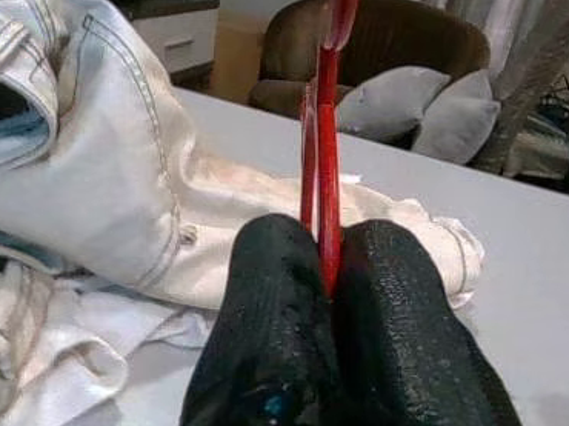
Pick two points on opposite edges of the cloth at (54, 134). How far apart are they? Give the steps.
True size ≈ 13.6 cm
Opposite edges: (9, 232), (114, 8)
Apparent size = sqrt((114 - 9)^2 + (232 - 8)^2) = 247 px
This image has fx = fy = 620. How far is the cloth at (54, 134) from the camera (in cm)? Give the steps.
Distance = focal length * true size / apparent size = 620 * 13.6 / 247 = 34.1 cm
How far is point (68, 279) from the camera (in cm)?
33.3
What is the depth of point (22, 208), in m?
0.305
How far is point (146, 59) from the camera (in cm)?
34.6
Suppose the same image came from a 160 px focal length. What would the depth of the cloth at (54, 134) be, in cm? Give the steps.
Distance = focal length * true size / apparent size = 160 * 13.6 / 247 = 8.8 cm
